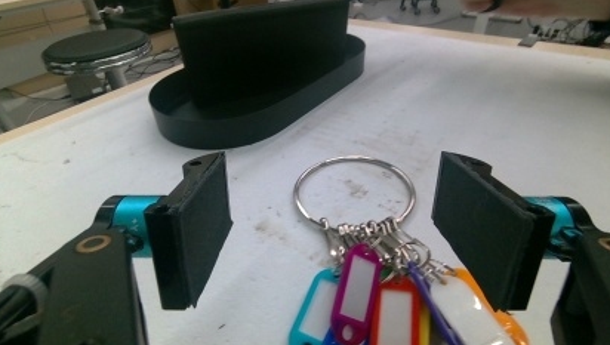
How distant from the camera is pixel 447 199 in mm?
103

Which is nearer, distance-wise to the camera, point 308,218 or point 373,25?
point 308,218

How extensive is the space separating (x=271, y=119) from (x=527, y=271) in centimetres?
24.8

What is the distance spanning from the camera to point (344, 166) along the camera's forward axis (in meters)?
0.266

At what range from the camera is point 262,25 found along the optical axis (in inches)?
13.01

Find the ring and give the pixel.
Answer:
(353,187)

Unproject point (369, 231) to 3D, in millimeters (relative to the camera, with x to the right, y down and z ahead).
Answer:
(40, 37, 200)

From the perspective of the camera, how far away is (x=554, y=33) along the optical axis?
2.258 m

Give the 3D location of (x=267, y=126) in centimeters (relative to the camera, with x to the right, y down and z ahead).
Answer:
(-3.5, -4.2, 29.7)

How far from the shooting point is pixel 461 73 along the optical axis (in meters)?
0.406

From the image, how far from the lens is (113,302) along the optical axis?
5.1 centimetres

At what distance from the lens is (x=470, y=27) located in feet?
8.589

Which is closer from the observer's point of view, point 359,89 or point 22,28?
point 359,89

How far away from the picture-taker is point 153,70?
2.253 metres

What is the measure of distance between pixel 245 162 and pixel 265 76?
136 millimetres

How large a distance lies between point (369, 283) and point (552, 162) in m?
0.206

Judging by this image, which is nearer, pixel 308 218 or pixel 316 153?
pixel 308 218

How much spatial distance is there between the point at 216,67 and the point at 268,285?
0.796ft
